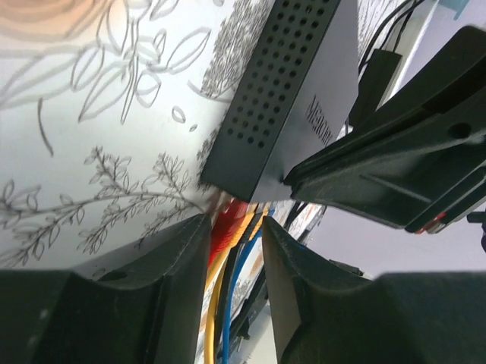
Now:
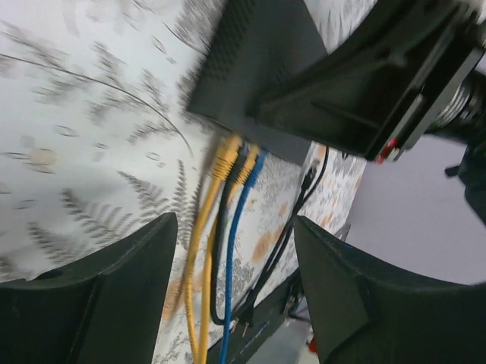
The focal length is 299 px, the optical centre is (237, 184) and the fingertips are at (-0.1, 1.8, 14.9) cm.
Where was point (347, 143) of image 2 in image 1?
[390, 215]
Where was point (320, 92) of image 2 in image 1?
[375, 165]
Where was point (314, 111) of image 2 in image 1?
[360, 183]
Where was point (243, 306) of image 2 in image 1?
[239, 318]
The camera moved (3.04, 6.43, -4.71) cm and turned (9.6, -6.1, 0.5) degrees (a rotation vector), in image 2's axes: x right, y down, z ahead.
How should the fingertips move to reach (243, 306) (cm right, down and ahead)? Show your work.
In image 1: (239, 318)
Lens distortion: small
With the camera's turn undone = (239, 318) rotated by (-9.6, 6.1, -0.5) degrees = (274, 385)
Disparity in y = 385 - 306 = 79 px
Pixels from centre = 385 - 184 = 201 px
Depth = (focal length * move down - pixels from centre * move ahead) / disparity = (299 * 6.43 - 201 * (-4.71)) / 79 = (1922.57 - (-946.71)) / 79 = 2869.28 / 79 = 36.3 cm
Right of the camera = (x - centre x) * depth / focal length = (243 - 237) * 36.3 / 299 = 0.7 cm
Down from the camera = (y - centre y) * depth / focal length = (306 - 184) * 36.3 / 299 = 14.8 cm
Offset = (right, down, depth) - fingertips = (0.7, 14.8, 36.3) - (-0.1, 1.8, 14.9) = (0.8, 13.0, 21.4) cm
Is that point where the fingertips would close? no
